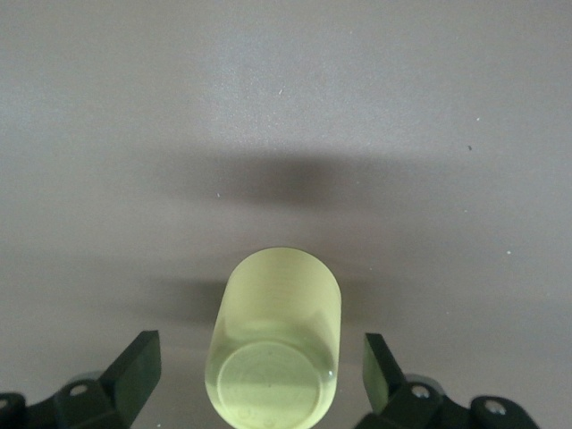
the small yellow plastic tumbler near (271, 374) left/right from fingers = right 0.4 centimeters
